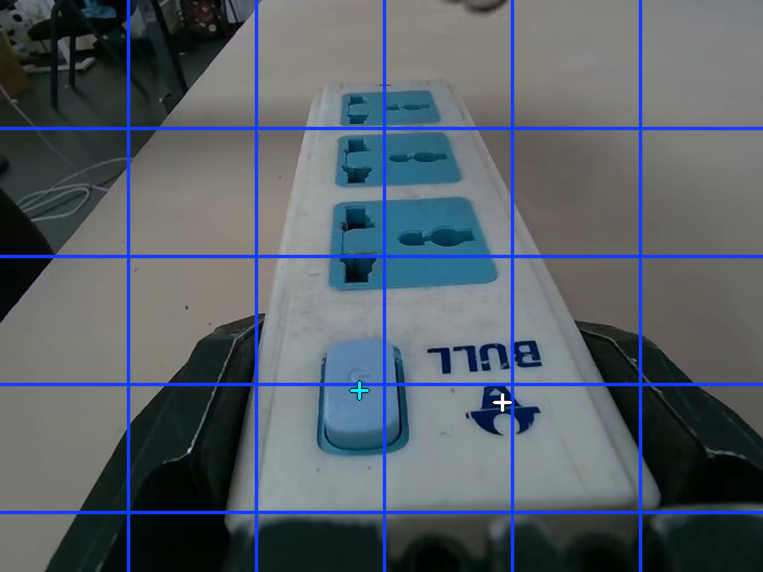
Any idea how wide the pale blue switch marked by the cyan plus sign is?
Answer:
For the pale blue switch marked by the cyan plus sign, the width is 1.0 cm.
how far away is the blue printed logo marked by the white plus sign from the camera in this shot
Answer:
In camera coordinates, the blue printed logo marked by the white plus sign has a depth of 6.5 cm.
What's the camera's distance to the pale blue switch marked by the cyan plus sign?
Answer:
Seen from the camera, the pale blue switch marked by the cyan plus sign lies at a depth of 6.6 cm.
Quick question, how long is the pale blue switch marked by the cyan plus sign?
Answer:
The maximum extent of the pale blue switch marked by the cyan plus sign is roughly 1.6 cm.
